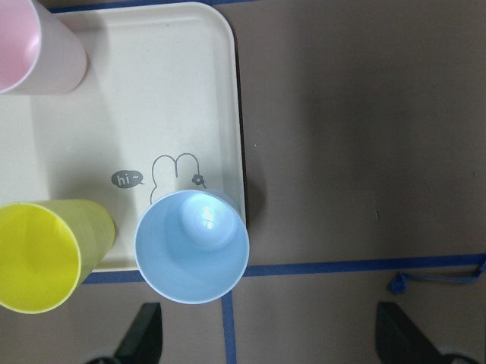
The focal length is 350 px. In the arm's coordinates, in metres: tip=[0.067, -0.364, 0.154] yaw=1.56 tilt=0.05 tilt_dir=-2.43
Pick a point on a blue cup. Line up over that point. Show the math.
Blue cup: at (191, 235)
Where the gripper would land: (266, 234)
Gap right in the image: about -0.066 m
Gap up in the image: about 0.002 m
Image right, in the arm's axes = (cos(yaw), sin(yaw)) = (cos(1.56), sin(1.56)) = (0.011, 1.000)
Image up, in the arm's axes = (-sin(yaw), cos(yaw)) = (-1.000, 0.011)
Move = gap right * image right + gap up * image up = -0.066 * (0.011, 1.000) + 0.002 * (-1.000, 0.011) = (-0.003, -0.066) m
Goal = tip + move = (0.067, -0.364) + (-0.003, -0.066) = (0.064, -0.430) m
Length of the move = sqrt((-0.003)^2 + (-0.066)^2) = 0.066 m
Lined up to begin with (within 0.02 m)? 0.066 >= 0.02, so no
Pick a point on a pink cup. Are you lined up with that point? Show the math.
Pink cup: at (42, 56)
Where the gripper would land: (266, 234)
Gap right in the image: about -0.145 m
Gap up in the image: about 0.139 m
Image right, in the arm's axes = (cos(yaw), sin(yaw)) = (cos(1.56), sin(1.56)) = (0.011, 1.000)
Image up, in the arm's axes = (-sin(yaw), cos(yaw)) = (-1.000, 0.011)
Move = gap right * image right + gap up * image up = -0.145 * (0.011, 1.000) + 0.139 * (-1.000, 0.011) = (-0.141, -0.143) m
Goal = tip + move = (0.067, -0.364) + (-0.141, -0.143) = (-0.074, -0.507) m
Length of the move = sqrt((-0.141)^2 + (-0.143)^2) = 0.201 m
Lined up (within 0.02 m)? 0.201 >= 0.02, so no
